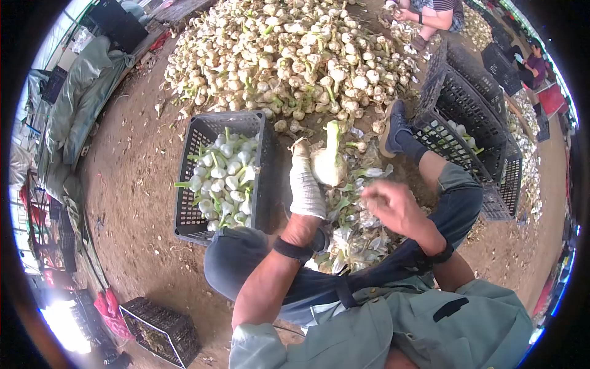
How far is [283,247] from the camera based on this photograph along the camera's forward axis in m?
0.293

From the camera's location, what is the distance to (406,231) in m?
0.267

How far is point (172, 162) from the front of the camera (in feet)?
2.694

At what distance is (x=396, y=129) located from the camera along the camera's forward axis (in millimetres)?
666

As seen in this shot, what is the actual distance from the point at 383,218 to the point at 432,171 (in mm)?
380

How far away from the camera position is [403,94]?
0.793 metres

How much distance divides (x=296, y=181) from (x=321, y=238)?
39.1 centimetres

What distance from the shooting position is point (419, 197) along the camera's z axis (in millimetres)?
733

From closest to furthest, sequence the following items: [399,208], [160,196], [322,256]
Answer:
[399,208] < [322,256] < [160,196]

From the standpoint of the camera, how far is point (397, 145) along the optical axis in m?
0.652

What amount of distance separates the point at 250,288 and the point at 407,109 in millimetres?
954

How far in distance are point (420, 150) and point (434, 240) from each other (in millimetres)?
436

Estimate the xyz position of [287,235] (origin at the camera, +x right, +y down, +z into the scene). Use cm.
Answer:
(-1.5, 9.1, 29.1)

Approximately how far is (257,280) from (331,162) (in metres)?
0.227

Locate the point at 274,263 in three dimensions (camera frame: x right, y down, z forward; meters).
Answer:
(-0.036, 0.138, 0.283)

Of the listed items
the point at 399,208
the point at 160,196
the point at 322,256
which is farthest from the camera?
the point at 160,196

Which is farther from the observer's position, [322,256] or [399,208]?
[322,256]

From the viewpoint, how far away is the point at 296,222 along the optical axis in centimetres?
29.2

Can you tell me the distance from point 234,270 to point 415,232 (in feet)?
1.034

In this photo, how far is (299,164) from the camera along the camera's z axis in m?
0.287

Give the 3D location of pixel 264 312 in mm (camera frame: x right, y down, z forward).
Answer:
(-55, 228, 256)
